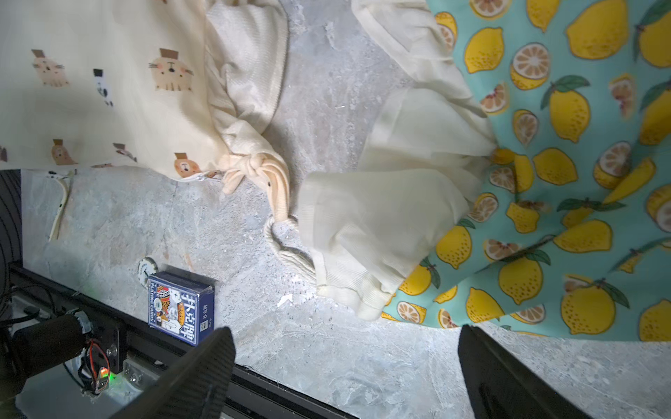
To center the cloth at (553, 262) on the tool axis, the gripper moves 0.108 m right and 0.012 m up.
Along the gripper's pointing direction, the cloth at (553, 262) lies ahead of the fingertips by 0.032 m.
